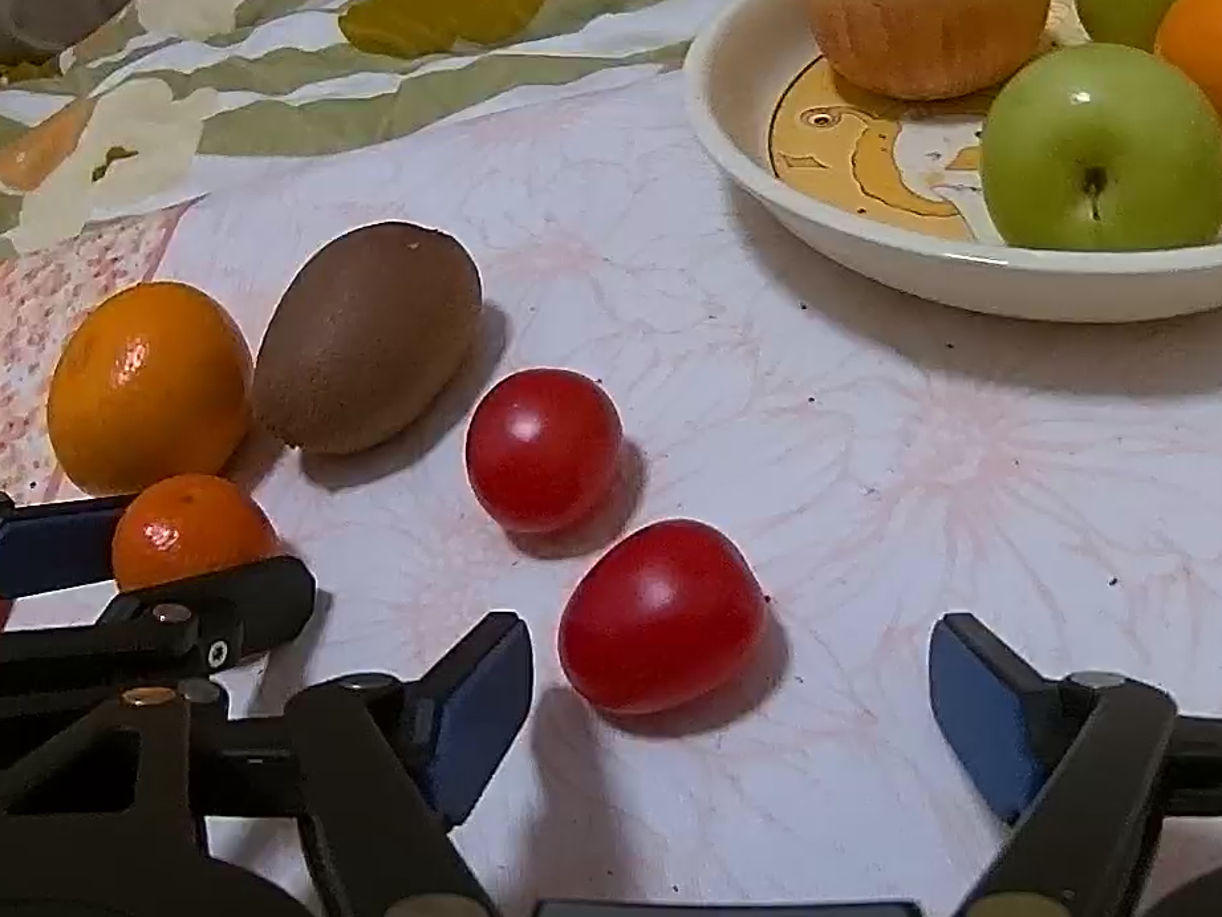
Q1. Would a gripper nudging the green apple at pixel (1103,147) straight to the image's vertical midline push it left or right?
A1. Left.

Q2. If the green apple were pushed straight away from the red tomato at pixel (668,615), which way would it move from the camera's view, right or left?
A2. Right.

